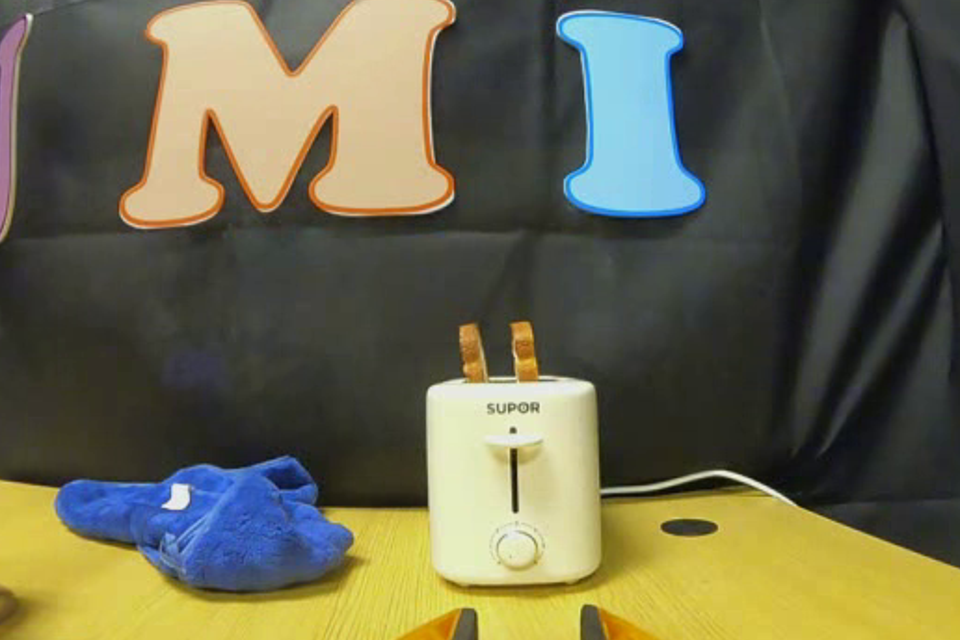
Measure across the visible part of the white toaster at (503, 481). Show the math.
Physical span ≈ 12.7 cm
Opposite edges: (428, 484), (597, 479)
Apparent span = √((597 − 428)² + (484 − 479)²) = 169 px
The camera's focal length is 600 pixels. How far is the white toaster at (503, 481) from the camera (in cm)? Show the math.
Depth = focal length × physical span ÷ apparent span = 600 × 12.7 ÷ 169 = 45.1 cm
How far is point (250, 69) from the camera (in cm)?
56.0
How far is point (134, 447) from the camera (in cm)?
60.0
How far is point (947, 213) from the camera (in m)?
0.563
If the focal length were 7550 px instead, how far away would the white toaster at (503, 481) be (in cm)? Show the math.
Depth = focal length × physical span ÷ apparent span = 7550 × 12.7 ÷ 169 = 567.4 cm
